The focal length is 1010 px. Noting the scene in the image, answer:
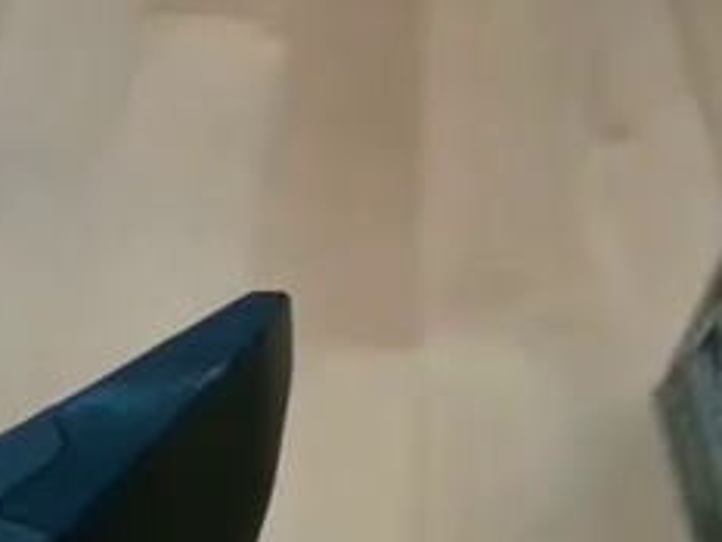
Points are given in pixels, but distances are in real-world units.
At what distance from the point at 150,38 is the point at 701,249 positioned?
0.195 meters

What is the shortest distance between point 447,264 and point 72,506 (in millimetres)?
227

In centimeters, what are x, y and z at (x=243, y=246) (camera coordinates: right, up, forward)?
(-3.3, 0.8, 29.0)

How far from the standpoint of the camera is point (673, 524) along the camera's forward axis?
0.801 ft

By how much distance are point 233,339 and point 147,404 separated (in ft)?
0.050

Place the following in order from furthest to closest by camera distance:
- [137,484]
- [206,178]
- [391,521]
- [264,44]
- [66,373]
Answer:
[264,44] > [206,178] > [66,373] > [391,521] > [137,484]

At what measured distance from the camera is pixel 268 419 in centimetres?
10.2

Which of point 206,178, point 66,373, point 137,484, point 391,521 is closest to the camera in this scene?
point 137,484

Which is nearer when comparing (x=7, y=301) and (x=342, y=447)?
(x=342, y=447)

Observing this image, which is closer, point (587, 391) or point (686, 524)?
point (686, 524)

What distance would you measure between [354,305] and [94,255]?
0.074 meters

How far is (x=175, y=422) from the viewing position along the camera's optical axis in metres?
0.080

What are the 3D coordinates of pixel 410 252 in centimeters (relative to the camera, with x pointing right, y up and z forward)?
(1.5, 0.6, 29.2)

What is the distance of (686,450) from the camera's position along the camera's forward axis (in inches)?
9.51

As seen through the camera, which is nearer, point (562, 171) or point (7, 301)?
point (7, 301)

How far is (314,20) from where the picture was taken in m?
0.354

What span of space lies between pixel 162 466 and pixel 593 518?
18.6 centimetres

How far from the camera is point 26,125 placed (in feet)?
1.034

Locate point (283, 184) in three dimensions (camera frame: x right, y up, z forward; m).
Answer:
(-0.023, 0.027, 0.305)

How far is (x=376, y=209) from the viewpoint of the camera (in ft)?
0.989

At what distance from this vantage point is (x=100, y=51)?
1.107 feet

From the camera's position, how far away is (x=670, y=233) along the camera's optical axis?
30.1cm

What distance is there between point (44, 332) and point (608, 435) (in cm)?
14.8
